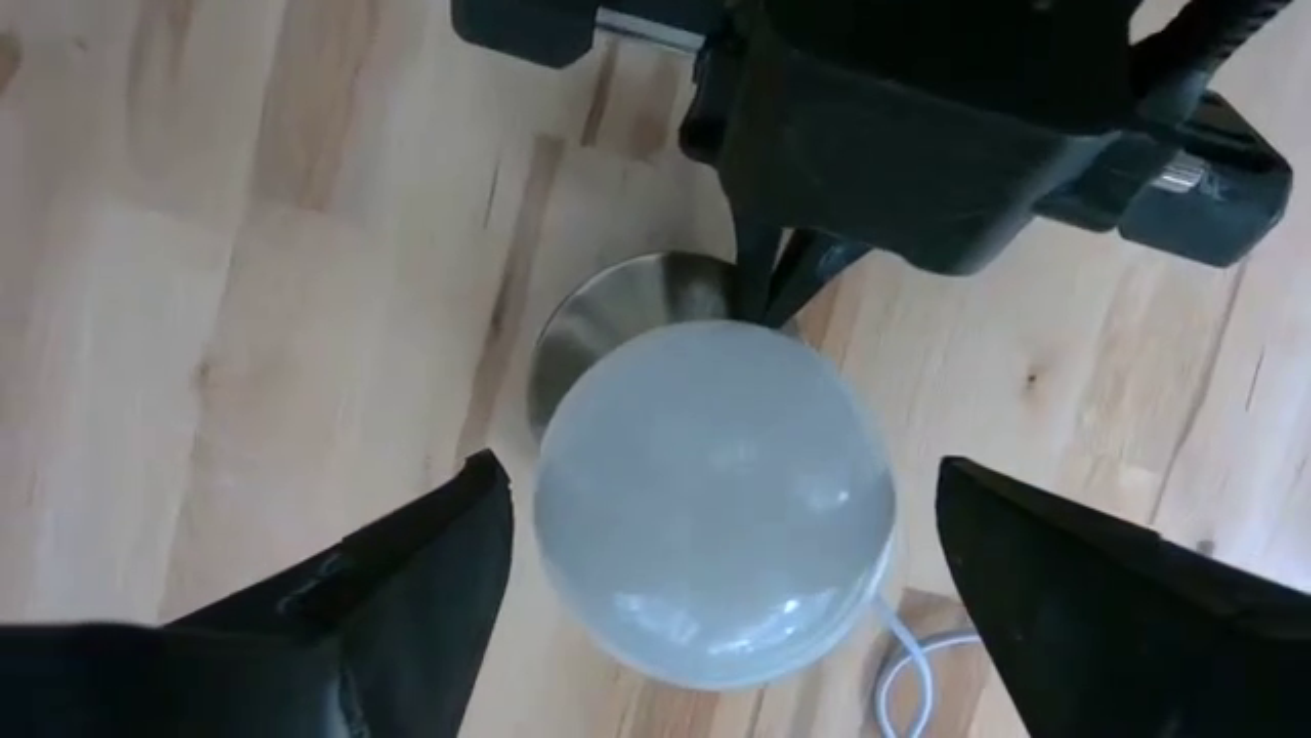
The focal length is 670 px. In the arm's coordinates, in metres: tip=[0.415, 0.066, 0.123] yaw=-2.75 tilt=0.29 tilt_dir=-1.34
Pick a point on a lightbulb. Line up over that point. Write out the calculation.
Lightbulb: at (713, 509)
Going straight down, the gripper lands at: (728, 486)
Offset right in the picture ≈ -0.004 m
Offset up in the picture ≈ -0.001 m
Picture right, in the arm's axes = (cos(yaw), sin(yaw)) = (cos(-2.75), sin(-2.75)) = (-0.924, -0.382)
Picture up, in the arm's axes = (-sin(yaw), cos(yaw)) = (0.382, -0.924)
Move = offset right × picture right + offset up × picture up = -0.004 × (-0.924, -0.382) + (-0.001) × (0.382, -0.924) = (0.003, 0.002) m
New position = tip + move = (0.415, 0.066) + (0.003, 0.002) = (0.418, 0.068) m
Distance to move = √(0.003² + 0.002²) = 0.004 m
Lined up already (within 0.02 m)? 0.004 < 0.02, so yes
